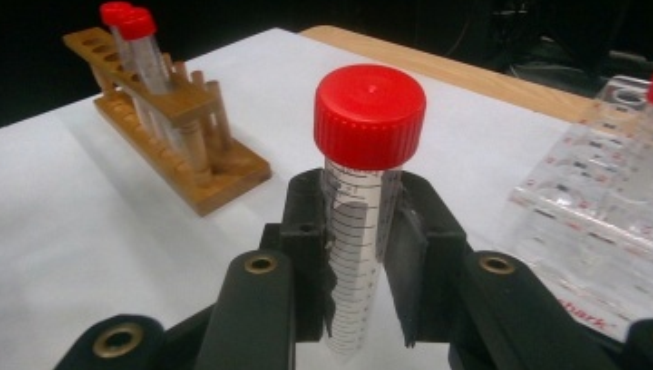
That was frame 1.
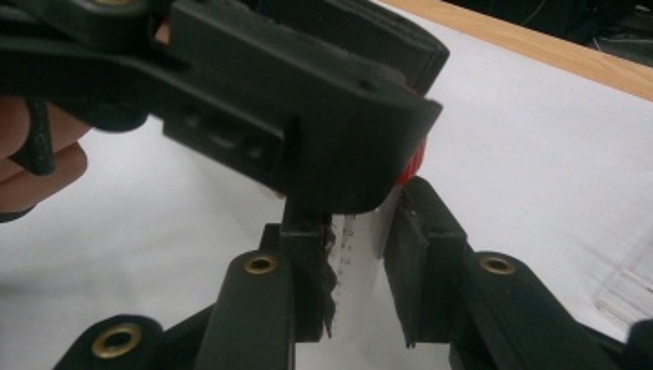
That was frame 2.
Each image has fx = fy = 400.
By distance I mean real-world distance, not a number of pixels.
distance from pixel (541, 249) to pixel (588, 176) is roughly 79 mm
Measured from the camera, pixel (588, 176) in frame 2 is 276 mm away.
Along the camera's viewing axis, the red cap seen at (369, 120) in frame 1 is 56 mm out.
